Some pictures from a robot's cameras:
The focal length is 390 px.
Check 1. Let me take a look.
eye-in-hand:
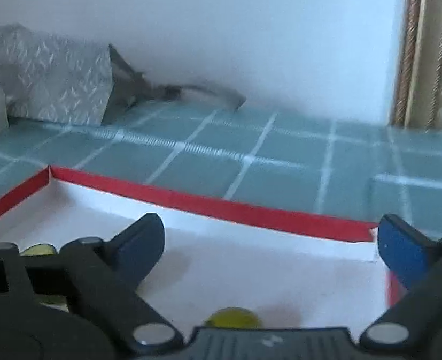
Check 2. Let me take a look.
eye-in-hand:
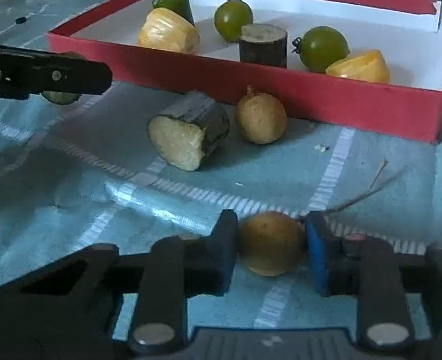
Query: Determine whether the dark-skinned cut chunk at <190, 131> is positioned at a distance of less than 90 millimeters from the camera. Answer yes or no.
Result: No
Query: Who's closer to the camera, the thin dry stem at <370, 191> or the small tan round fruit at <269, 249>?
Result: The small tan round fruit
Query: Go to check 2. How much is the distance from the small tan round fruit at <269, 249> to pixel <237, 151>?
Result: 102 millimeters
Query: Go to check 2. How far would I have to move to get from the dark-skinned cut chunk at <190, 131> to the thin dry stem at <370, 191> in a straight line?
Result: 94 millimeters
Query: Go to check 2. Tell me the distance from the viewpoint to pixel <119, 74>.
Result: 291 millimeters
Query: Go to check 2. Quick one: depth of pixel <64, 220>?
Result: 190 millimeters
